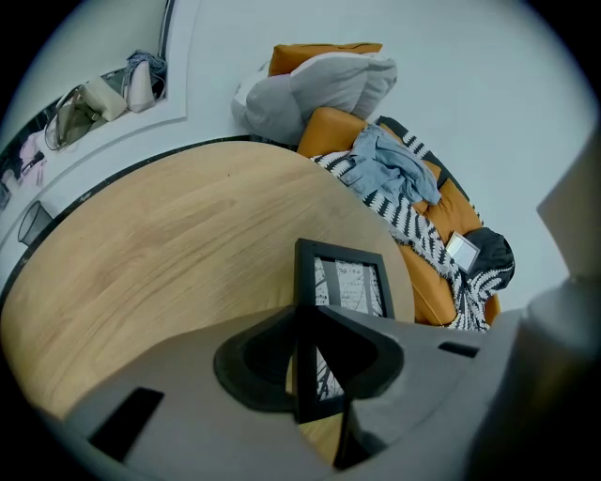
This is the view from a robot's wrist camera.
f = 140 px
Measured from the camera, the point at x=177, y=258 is 4.7 inches away.
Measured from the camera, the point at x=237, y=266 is 5.5 inches away.
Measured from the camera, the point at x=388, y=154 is 20.8 inches away.
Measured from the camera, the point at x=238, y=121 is 21.9 inches away.
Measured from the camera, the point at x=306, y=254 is 4.9 inches away.
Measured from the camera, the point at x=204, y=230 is 5.6 inches away.
